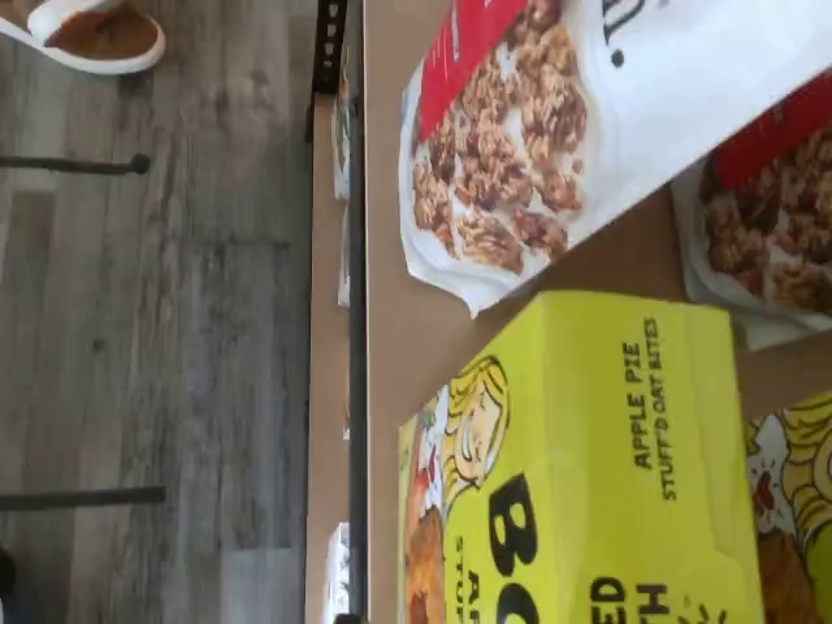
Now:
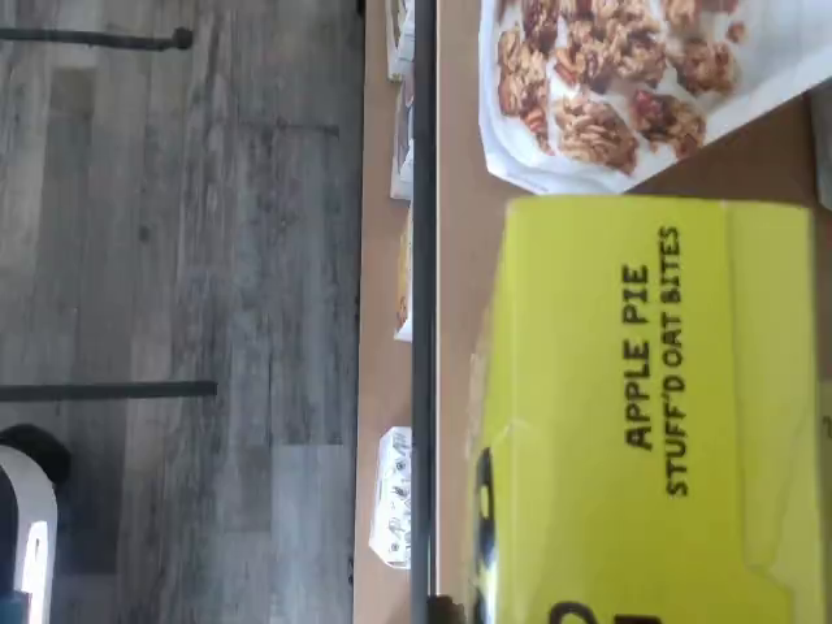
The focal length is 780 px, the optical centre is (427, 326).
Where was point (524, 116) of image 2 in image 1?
[434, 229]
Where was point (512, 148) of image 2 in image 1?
[427, 254]
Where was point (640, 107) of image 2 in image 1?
[519, 221]
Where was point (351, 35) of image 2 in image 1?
[300, 160]
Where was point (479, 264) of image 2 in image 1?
[404, 350]
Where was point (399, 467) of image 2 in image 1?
[346, 562]
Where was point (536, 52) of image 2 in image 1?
[440, 180]
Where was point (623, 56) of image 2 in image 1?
[502, 184]
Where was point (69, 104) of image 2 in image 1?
[28, 224]
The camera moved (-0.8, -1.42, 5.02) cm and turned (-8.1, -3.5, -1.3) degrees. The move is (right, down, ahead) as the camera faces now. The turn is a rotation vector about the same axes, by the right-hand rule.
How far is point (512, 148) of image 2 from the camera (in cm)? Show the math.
In image 1: (427, 254)
Lens distortion: small
Without the rotation = (427, 254) rotated by (8.1, 3.5, 1.3) degrees = (478, 141)
Disparity in x = 478 - 512 = -34 px
Pixels from centre = 478 - 427 = 51 px
Depth = (focal length · move right - pixels from centre · move ahead) / disparity = (780 · (-0.8) - 51 · 5.02) / (-34) = (-624 - 256.02) / (-34) = -880.02 / (-34) = 25.9 cm
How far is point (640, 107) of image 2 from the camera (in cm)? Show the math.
In image 1: (519, 221)
Lens distortion: small
Without the rotation = (519, 221) rotated by (8.1, 3.5, 1.3) degrees = (575, 107)
Disparity in x = 575 - 640 = -65 px
Pixels from centre = 575 - 427 = 148 px
Depth = (focal length · move right - pixels from centre · move ahead) / disparity = (780 · (-0.8) - 148 · 5.02) / (-65) = (-624 - 742.96) / (-65) = -1366.96 / (-65) = 21.0 cm
